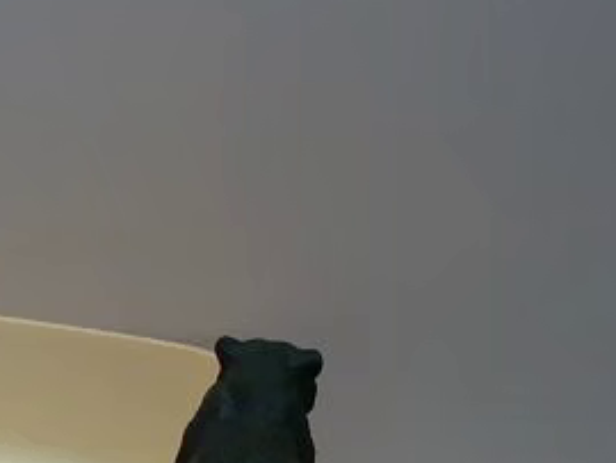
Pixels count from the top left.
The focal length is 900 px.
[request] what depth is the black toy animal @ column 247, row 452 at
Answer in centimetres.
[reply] 15.6
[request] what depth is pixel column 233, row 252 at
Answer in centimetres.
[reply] 36.4
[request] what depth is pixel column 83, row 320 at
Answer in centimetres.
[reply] 38.8
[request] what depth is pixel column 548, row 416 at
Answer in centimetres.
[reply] 37.7
